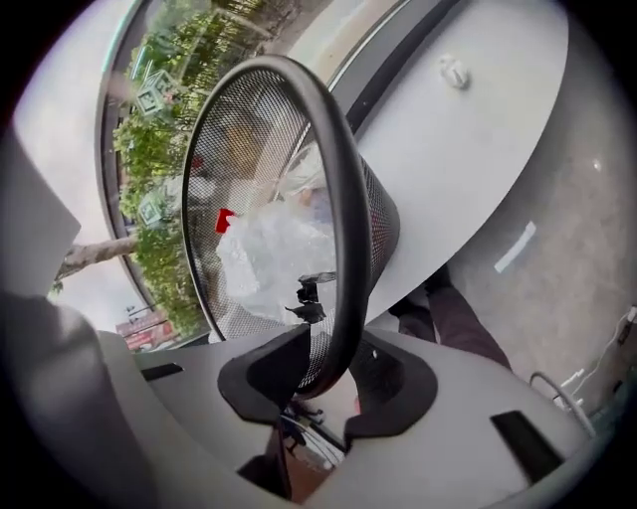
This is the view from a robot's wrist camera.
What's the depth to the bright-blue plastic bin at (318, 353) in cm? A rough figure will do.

I can't see the bright-blue plastic bin here.

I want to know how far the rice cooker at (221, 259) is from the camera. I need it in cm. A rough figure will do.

I can't spot any rice cooker.

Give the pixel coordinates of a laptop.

This photo doesn't show any laptop.

